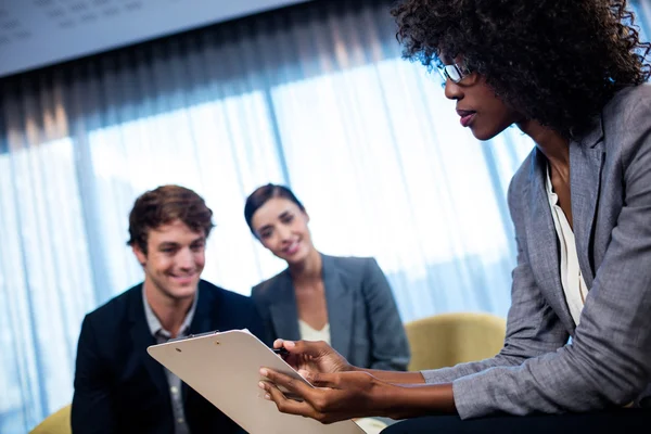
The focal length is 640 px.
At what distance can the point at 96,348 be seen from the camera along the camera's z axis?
7.07 feet

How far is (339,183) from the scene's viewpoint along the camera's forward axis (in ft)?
13.6

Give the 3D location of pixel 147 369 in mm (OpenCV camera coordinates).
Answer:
(-590, 504, 2115)

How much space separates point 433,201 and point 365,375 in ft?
10.2

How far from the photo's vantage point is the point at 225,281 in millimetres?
4074

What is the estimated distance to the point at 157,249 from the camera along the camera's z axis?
7.52 feet

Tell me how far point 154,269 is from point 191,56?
2379 mm

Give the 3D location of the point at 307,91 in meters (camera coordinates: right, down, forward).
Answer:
(-0.12, -0.84, 4.27)

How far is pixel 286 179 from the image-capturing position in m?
4.20

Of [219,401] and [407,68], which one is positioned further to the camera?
[407,68]

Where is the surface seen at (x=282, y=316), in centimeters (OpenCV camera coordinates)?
(-17, 40, 258)

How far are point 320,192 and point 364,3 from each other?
4.33ft

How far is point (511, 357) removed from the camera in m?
1.35

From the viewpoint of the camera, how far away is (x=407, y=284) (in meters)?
4.07

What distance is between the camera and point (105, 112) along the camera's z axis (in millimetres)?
4344

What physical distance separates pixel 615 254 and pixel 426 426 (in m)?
0.41

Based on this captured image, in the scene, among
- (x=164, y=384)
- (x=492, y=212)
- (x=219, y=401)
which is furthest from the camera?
(x=492, y=212)

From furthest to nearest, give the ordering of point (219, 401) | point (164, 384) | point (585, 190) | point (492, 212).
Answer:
point (492, 212), point (164, 384), point (219, 401), point (585, 190)

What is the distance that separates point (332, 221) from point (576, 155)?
9.76ft

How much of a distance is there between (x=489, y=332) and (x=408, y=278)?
1945 millimetres

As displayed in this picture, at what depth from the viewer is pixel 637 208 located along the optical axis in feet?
3.33

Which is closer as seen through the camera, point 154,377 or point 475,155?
point 154,377

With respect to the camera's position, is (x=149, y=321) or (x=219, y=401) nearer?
(x=219, y=401)
